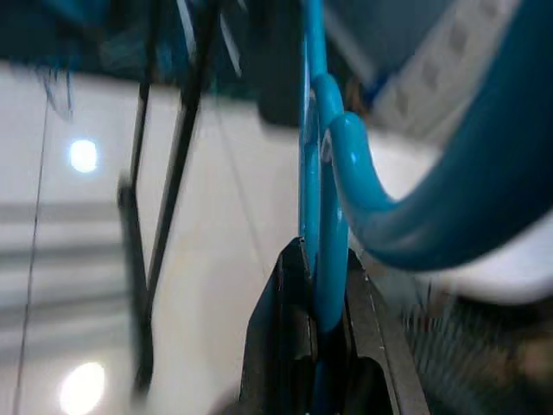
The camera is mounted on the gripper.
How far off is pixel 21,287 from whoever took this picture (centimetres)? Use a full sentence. Looking through the camera, pixel 21,287 is about 68.5 cm away.
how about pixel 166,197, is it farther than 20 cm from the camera Yes.
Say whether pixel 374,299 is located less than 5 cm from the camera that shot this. No.
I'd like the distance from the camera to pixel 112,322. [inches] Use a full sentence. Pixel 112,322 has a depth from the camera of 28.0 in.
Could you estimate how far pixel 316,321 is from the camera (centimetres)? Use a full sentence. From the viewpoint of this photo, pixel 316,321 is 7.0 cm away.
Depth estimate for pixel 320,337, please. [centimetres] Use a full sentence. Pixel 320,337 appears at a camera distance of 7.0 cm.
